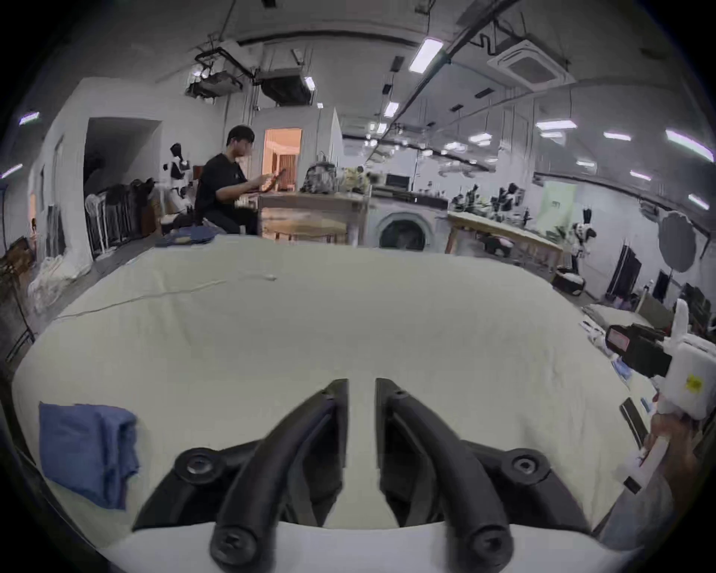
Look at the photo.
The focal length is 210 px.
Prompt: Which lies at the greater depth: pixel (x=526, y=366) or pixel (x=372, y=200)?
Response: Pixel (x=372, y=200) is the more distant one.

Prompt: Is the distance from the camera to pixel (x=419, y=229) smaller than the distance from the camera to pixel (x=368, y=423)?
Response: Nope

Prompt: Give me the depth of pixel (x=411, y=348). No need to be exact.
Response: Its depth is about 40 cm.

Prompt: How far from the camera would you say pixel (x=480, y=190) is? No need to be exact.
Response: 577 cm.

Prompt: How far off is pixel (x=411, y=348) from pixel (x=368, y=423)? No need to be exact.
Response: approx 18 cm

